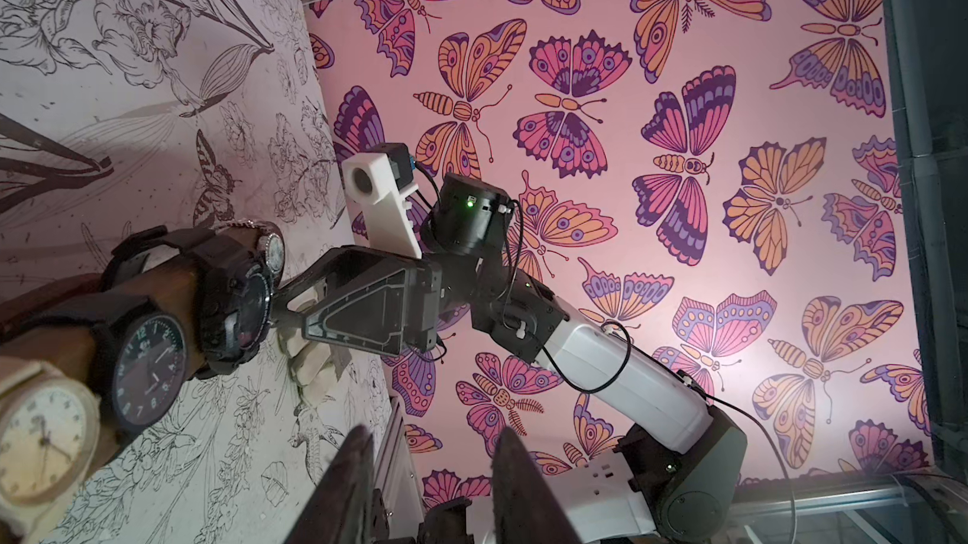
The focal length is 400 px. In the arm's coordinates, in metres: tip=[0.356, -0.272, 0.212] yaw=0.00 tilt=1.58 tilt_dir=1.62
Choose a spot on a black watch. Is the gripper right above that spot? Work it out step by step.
Black watch: pixel (138, 372)
Spot straight below the gripper: (50, 526)
Offset right in the image ≈ -0.011 m (as if seen from straight overhead; perspective puts the point's pixel right of the landing spot)
Offset up in the image ≈ 0.043 m
Image right, in the arm's axes = (cos(yaw), sin(yaw)) = (cos(0.00), sin(0.00)) = (1.000, 0.000)
Image up, in the arm's axes = (-sin(yaw), cos(yaw)) = (0.000, 1.000)
Move = offset right * image right + offset up * image up = -0.011 * (1.000, 0.000) + 0.043 * (0.000, 1.000) = (-0.011, 0.043) m
New position = tip + move = (0.356, -0.272) + (-0.011, 0.043) = (0.345, -0.229) m
Length of the move = sqrt((-0.011)^2 + 0.043^2) = 0.044 m
Lined up (within 0.02 m)? 0.044 >= 0.02, so no
